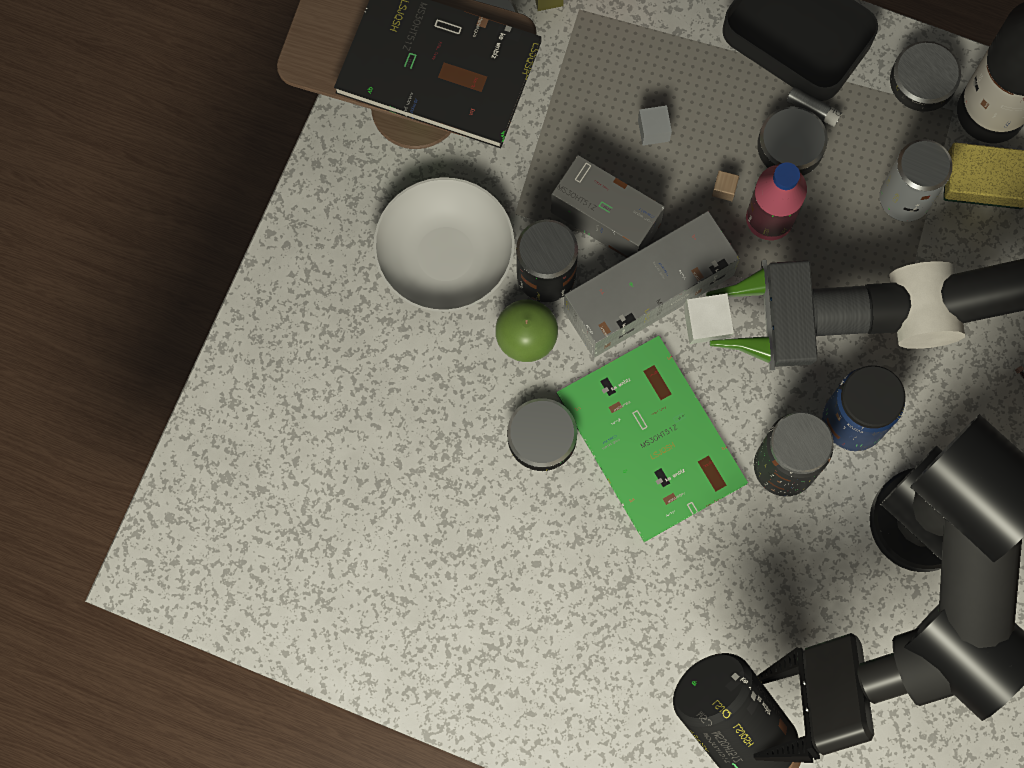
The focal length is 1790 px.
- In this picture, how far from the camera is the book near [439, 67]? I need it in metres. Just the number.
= 2.09
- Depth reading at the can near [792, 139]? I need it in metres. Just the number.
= 2.24
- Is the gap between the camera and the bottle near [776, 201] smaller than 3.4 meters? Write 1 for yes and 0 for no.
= 1
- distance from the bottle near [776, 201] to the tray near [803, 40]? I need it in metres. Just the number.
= 0.29
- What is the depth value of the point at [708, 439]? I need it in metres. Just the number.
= 2.18
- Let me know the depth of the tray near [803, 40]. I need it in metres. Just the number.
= 2.31
